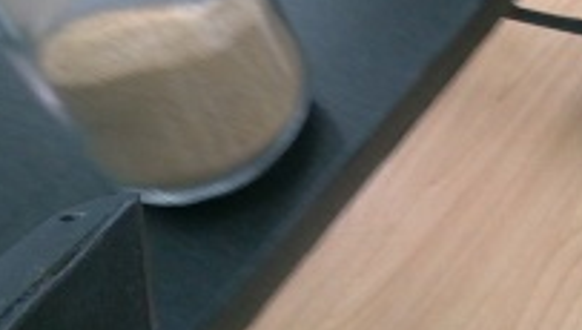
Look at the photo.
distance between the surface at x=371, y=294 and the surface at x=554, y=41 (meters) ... 0.270
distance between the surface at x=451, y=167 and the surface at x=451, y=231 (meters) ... 0.056
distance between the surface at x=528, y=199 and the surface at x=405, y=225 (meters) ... 0.087
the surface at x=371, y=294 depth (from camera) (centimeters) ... 40.6
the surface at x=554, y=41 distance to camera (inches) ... 19.8
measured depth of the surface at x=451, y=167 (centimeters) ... 45.3
